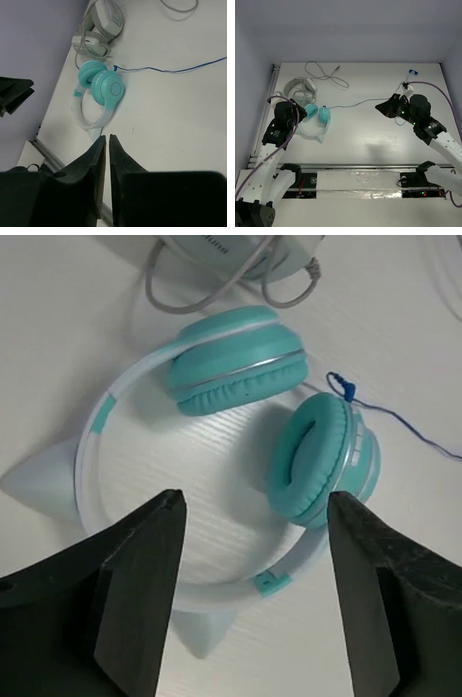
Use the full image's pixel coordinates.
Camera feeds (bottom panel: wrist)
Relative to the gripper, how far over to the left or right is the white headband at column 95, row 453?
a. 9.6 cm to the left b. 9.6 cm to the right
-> a
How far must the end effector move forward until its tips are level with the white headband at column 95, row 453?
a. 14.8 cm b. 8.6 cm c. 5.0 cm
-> b
